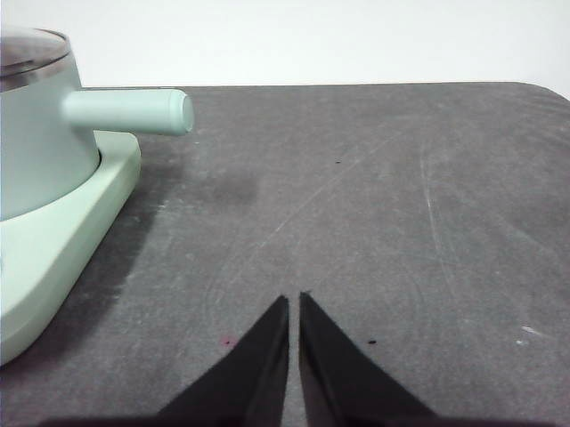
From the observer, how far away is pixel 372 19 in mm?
623

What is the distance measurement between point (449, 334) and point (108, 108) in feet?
0.859

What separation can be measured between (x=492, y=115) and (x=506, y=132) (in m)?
0.063

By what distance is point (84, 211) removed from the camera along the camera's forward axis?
0.272 meters

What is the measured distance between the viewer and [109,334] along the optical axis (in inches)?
9.99

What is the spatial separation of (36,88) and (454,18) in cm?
59.6

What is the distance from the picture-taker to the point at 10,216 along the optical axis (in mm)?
263

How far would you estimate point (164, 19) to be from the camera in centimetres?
62.4

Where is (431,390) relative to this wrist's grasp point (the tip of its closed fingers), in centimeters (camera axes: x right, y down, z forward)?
(7.5, 6.8, 9.8)

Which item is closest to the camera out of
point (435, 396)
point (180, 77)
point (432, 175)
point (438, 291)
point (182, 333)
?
point (435, 396)

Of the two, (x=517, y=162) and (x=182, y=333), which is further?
(x=517, y=162)

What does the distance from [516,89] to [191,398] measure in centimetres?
73.5

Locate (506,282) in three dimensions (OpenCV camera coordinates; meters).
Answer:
(0.153, 0.050, 0.288)

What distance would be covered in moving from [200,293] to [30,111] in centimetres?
15.8

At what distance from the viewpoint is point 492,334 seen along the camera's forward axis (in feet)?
0.824

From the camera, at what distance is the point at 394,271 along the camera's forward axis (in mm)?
298

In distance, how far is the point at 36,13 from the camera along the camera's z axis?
61.9 centimetres

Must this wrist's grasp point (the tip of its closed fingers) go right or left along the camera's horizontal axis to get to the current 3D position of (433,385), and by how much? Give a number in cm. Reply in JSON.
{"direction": "right", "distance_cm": 7.7}

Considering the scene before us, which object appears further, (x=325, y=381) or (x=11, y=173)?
(x=11, y=173)

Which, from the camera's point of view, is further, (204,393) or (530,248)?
(530,248)

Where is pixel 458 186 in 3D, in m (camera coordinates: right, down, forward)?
(0.164, -0.026, 0.398)

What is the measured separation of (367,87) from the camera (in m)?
0.668

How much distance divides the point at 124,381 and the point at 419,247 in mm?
227

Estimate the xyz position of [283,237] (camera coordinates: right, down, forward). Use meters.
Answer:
(-0.007, 0.021, 0.333)

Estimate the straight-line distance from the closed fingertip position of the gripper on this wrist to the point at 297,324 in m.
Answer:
0.141

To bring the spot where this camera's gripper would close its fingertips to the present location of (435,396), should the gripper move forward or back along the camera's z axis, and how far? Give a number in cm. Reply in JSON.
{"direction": "forward", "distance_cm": 9.5}

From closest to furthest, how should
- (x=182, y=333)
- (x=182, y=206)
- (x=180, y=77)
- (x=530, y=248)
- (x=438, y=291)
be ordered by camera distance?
(x=182, y=333) < (x=438, y=291) < (x=530, y=248) < (x=182, y=206) < (x=180, y=77)
